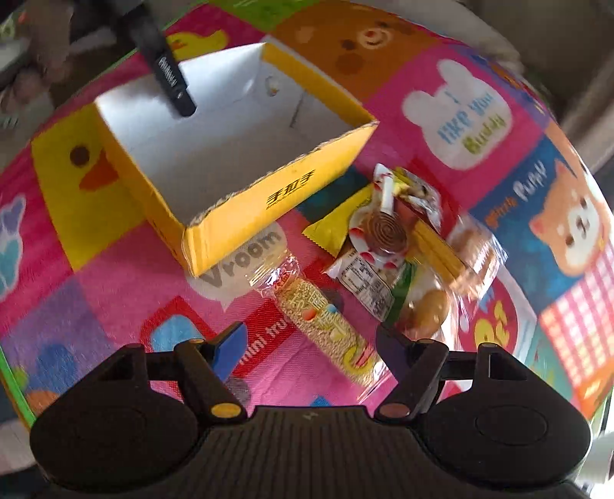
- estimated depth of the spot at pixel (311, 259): 9.6 inches
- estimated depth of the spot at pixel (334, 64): 12.9 inches
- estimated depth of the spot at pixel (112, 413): 1.8 inches
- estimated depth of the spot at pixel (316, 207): 10.7 inches
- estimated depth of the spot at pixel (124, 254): 7.7 inches
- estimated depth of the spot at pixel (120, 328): 6.8 inches
